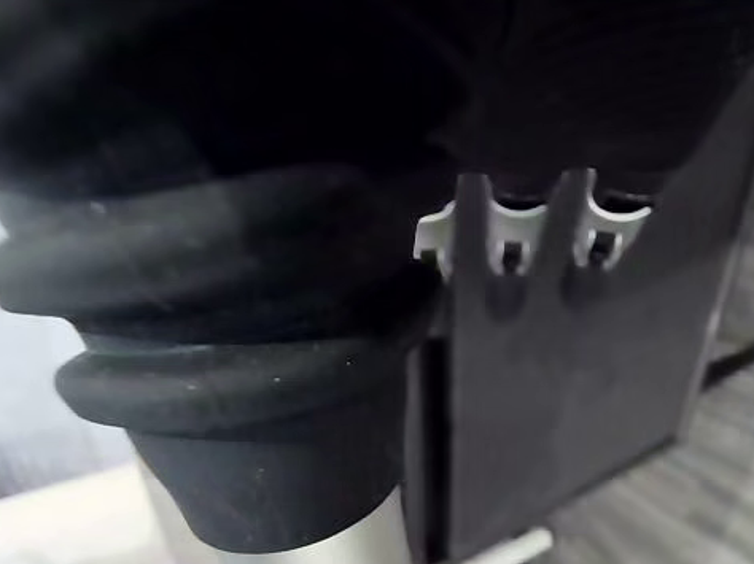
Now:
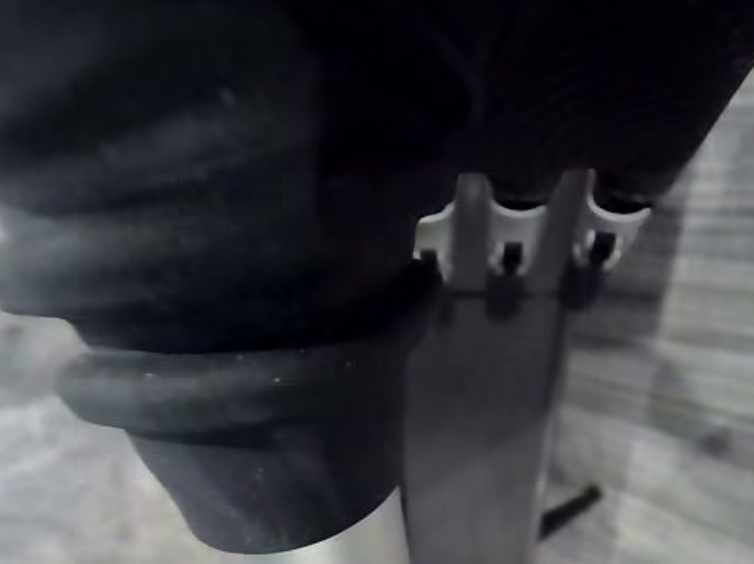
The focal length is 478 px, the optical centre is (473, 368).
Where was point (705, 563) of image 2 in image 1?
out of view
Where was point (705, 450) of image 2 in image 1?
out of view
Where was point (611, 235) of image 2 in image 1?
on the gripper
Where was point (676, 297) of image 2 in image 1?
out of view
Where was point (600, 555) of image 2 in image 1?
out of view
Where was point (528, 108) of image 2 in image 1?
on the gripper
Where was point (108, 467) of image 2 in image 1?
hidden
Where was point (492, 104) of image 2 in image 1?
on the gripper
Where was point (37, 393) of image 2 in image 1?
hidden
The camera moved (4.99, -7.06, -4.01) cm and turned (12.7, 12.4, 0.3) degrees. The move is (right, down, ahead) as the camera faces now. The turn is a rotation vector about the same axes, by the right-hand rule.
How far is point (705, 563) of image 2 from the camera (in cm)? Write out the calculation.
Match in image 1: out of view, so can't triangulate
Estimated depth ~ 64.4 cm
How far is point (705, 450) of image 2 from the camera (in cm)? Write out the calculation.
Match in image 1: out of view, so can't triangulate
Estimated depth ~ 62.1 cm
